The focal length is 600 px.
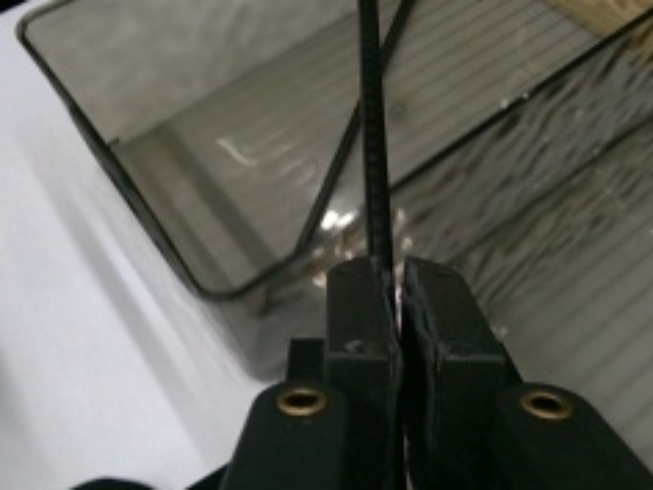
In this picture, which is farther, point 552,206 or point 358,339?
point 552,206

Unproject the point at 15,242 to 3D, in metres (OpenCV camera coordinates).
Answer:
(-0.143, -0.001, 0.277)

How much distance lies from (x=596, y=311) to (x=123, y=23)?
22.7 cm

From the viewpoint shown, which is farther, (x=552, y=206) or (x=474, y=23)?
(x=474, y=23)

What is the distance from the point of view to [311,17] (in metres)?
0.318

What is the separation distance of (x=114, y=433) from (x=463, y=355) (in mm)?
190

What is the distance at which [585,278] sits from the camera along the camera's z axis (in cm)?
23.8

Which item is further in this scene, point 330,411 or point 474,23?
point 474,23

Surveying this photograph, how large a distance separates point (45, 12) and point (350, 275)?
0.205 metres

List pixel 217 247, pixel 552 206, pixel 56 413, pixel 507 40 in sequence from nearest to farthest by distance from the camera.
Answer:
pixel 552 206
pixel 56 413
pixel 217 247
pixel 507 40

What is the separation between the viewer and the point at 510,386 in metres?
0.072

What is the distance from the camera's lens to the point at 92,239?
10.75 inches

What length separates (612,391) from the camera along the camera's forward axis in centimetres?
21.3

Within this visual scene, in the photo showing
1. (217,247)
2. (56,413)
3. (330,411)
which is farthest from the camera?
(217,247)

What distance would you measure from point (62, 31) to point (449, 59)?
0.596 feet

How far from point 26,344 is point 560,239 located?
219mm

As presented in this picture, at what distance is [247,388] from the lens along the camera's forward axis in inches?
8.98

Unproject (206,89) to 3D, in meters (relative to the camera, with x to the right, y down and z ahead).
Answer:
(-0.061, -0.079, 0.309)

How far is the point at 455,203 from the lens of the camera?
0.697 ft

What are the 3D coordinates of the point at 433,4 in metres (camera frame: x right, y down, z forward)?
(0.059, -0.132, 0.332)

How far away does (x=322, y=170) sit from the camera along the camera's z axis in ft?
0.916

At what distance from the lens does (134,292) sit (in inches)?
10.08

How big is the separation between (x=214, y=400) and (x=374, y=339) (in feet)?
0.544
